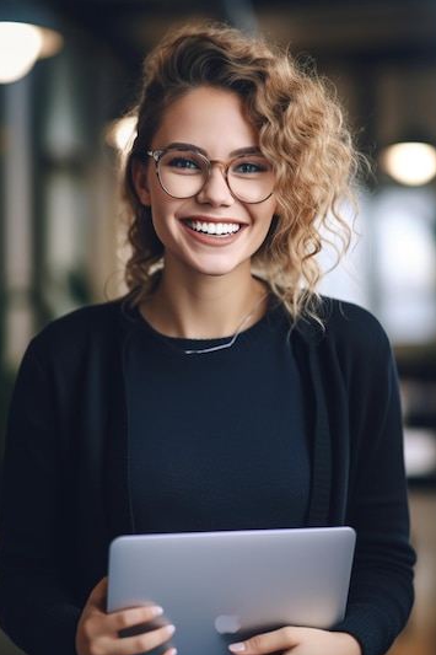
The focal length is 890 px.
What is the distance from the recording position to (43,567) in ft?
4.40

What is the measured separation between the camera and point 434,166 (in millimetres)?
5602

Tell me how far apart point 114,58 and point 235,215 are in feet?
23.5

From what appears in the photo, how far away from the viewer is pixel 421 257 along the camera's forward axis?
9.20 meters

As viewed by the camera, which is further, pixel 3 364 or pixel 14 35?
pixel 3 364

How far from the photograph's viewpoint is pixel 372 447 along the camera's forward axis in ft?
4.47

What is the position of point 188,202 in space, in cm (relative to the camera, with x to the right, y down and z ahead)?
(-4, -18, 129)

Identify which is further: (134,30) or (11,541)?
(134,30)

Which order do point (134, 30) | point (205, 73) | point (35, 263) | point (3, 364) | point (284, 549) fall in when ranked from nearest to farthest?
1. point (284, 549)
2. point (205, 73)
3. point (3, 364)
4. point (35, 263)
5. point (134, 30)

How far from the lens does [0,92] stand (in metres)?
5.99

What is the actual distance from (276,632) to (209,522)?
7.8 inches

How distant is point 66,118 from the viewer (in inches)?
285

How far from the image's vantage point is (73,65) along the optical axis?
7201 mm

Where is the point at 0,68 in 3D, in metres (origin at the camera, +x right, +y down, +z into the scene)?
(-0.78, -0.93, 3.22)

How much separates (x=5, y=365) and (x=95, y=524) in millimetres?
3275

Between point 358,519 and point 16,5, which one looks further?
point 16,5

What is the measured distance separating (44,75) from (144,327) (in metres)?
5.71

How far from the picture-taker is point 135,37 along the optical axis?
8.00m

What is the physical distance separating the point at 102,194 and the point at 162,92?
7.29 meters

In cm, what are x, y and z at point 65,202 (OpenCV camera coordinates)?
(-128, -105, 749)

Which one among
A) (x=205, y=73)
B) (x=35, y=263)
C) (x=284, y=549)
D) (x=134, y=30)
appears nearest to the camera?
(x=284, y=549)

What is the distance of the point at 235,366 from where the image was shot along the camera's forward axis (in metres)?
1.38

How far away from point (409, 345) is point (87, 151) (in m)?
3.79
